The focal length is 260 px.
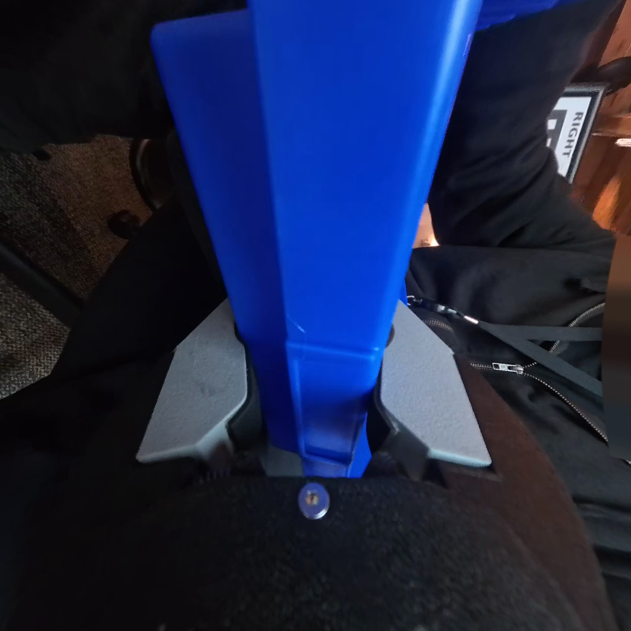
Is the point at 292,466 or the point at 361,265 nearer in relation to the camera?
the point at 361,265

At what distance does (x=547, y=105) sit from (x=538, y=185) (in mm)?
71

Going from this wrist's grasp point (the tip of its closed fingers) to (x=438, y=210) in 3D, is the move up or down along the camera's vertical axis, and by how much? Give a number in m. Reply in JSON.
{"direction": "up", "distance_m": 0.128}

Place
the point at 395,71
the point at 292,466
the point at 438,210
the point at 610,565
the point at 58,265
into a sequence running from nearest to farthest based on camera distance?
the point at 395,71 < the point at 292,466 < the point at 610,565 < the point at 438,210 < the point at 58,265

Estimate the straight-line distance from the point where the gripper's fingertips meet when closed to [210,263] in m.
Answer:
0.072

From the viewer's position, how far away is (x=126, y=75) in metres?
0.167

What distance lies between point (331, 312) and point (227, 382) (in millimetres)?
38

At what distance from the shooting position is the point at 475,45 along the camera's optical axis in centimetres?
15.3

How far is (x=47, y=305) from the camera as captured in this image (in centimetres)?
42.6

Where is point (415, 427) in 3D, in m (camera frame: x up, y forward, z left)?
(-0.028, 0.066, -0.025)

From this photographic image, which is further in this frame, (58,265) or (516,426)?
(58,265)

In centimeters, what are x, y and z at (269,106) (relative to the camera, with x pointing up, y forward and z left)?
(3.6, 4.6, 0.8)

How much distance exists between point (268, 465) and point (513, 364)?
26.9 cm

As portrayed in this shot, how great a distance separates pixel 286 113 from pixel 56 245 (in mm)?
739

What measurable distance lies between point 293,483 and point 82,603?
0.034 metres

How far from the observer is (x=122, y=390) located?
0.209 m

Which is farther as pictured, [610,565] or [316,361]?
[610,565]

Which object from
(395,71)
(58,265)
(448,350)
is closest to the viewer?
(395,71)

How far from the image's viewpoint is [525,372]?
0.867 feet

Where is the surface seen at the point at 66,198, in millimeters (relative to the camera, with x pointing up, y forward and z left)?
(251, 566, 531)

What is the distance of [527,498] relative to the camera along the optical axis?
5.4cm

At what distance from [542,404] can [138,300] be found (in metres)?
0.380

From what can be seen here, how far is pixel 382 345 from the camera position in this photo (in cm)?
7.3

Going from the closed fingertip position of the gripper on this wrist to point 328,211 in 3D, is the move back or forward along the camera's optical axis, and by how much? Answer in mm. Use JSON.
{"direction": "back", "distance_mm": 98}

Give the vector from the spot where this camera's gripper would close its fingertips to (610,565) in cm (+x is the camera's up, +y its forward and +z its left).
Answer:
(-20.7, 5.1, -22.7)

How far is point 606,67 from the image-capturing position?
253.5 centimetres

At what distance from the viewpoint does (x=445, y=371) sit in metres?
0.083
